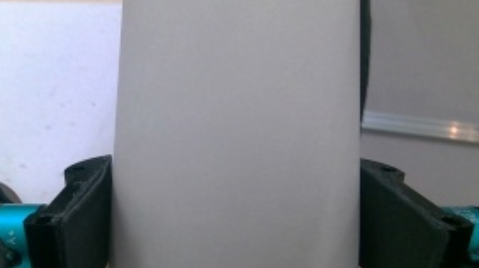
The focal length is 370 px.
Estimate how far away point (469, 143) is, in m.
1.08
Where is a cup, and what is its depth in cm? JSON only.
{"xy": [235, 145], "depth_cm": 7.8}
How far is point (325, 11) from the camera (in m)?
0.08
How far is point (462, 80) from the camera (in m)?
1.24
